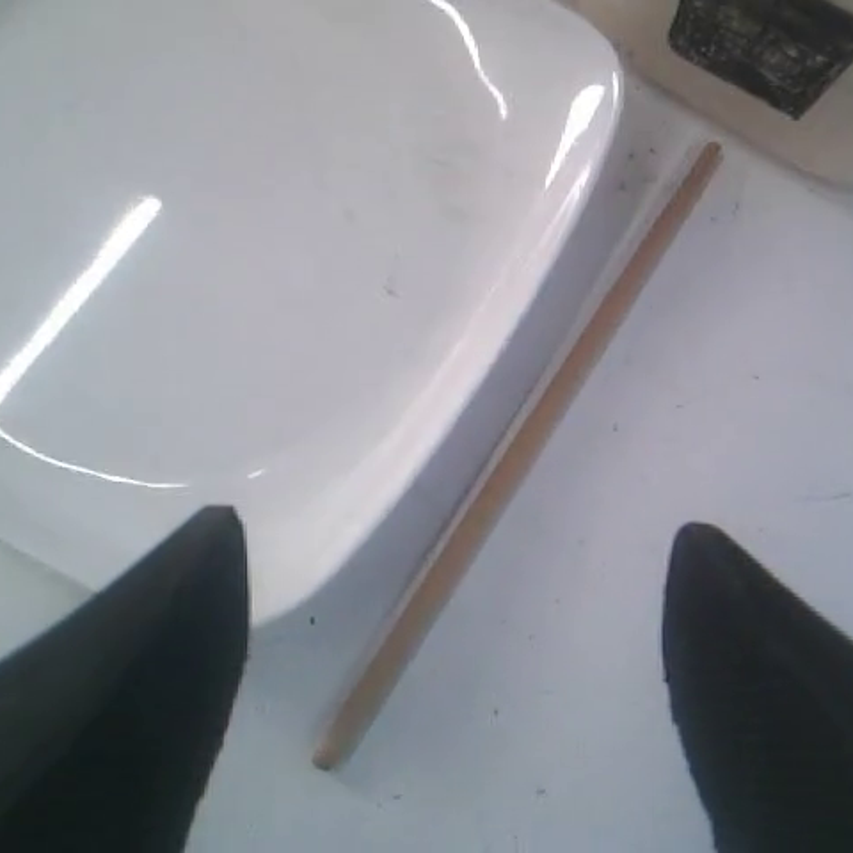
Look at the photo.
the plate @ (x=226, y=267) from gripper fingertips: 19.6 centimeters.
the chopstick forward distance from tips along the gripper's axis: 14.3 centimeters.
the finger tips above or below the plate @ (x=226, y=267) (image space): Below.
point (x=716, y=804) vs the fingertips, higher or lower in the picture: Lower.
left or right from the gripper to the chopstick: Right.
